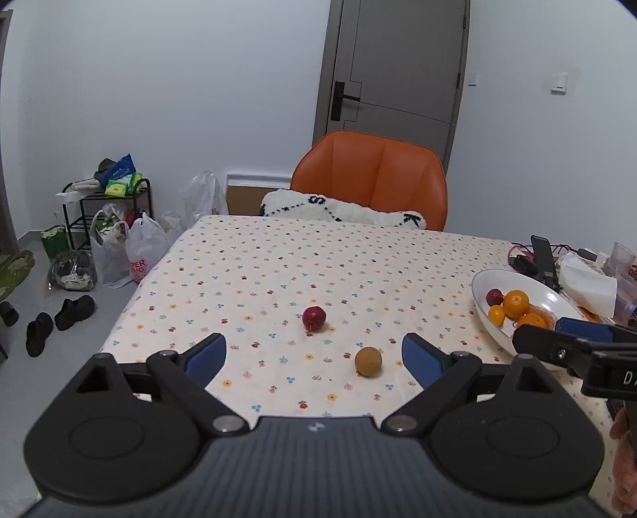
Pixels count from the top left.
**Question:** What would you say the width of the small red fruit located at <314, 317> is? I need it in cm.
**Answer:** 2.4 centimeters

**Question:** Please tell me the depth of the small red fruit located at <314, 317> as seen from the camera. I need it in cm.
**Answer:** 29.2 centimeters

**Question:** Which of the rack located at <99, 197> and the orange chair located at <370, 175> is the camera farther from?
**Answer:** the rack

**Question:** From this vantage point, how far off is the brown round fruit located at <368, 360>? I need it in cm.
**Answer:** 24.6 centimeters

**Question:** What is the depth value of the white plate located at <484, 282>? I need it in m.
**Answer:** 0.368 meters

